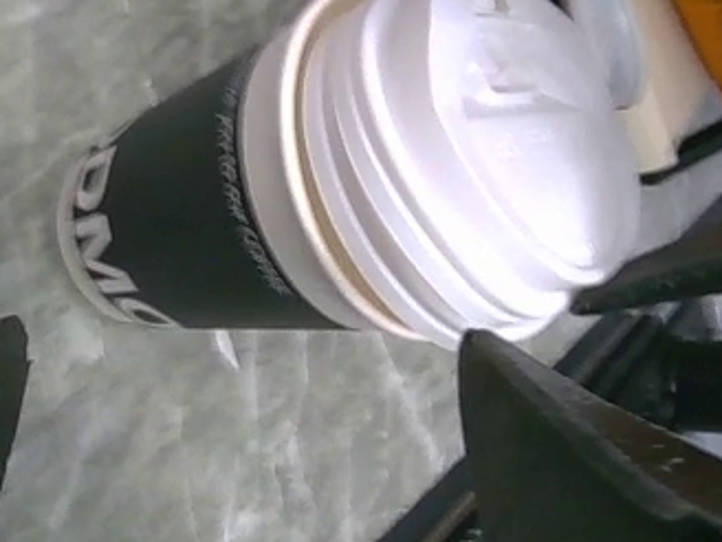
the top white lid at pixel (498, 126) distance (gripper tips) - 3 in.
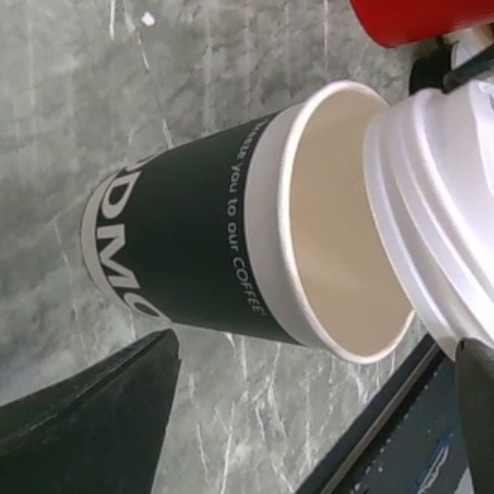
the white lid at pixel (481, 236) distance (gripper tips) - 2 in.
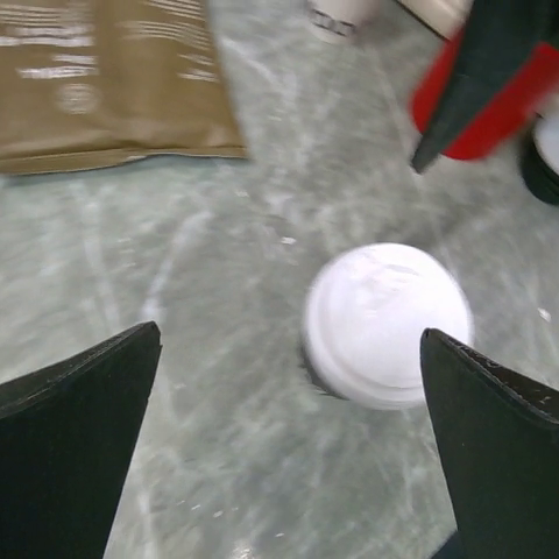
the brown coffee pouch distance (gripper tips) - 12 in.
